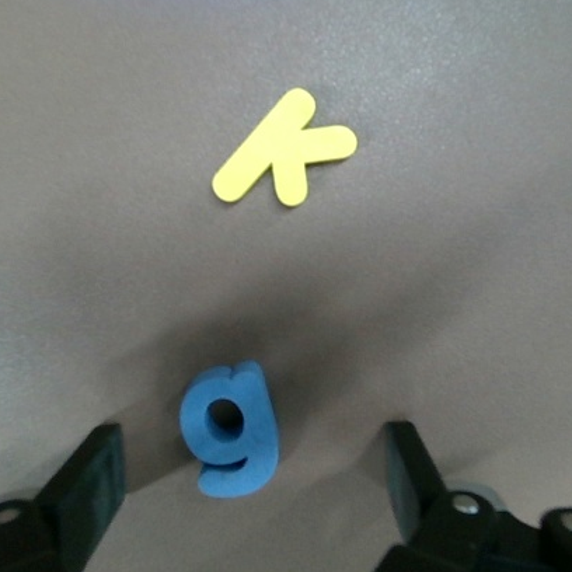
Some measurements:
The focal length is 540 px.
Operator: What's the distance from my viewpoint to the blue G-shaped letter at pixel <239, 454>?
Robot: 0.140 m
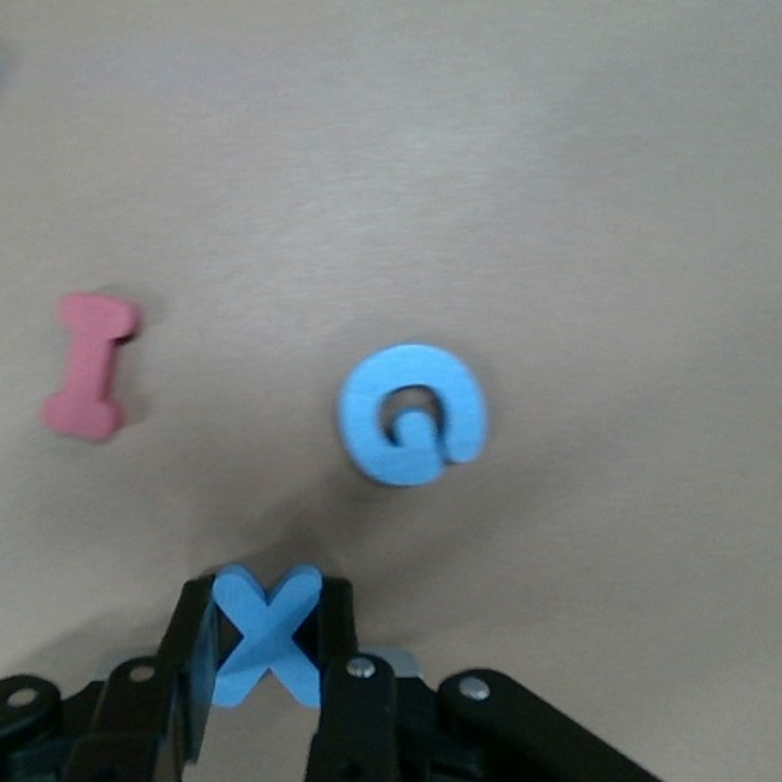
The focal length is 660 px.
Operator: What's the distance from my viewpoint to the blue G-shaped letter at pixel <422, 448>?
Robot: 0.148 m
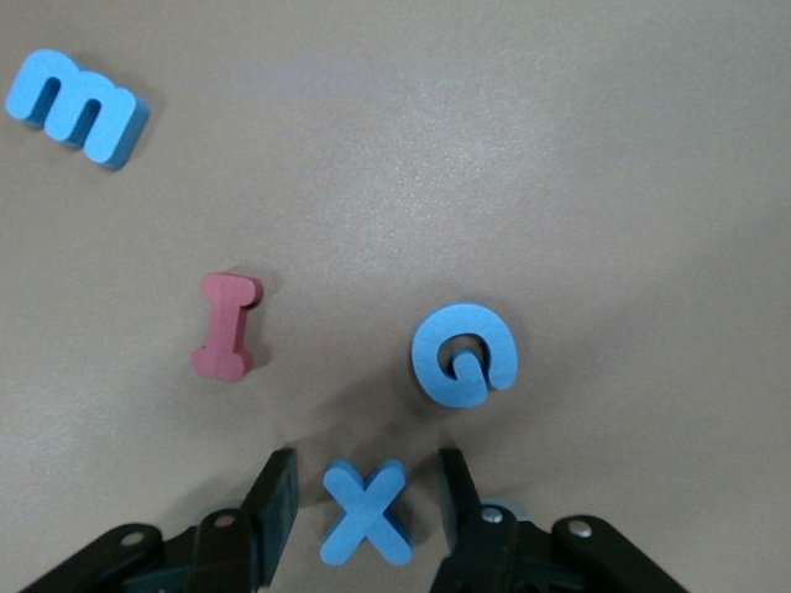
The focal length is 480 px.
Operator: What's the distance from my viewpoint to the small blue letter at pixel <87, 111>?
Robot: 0.145 m
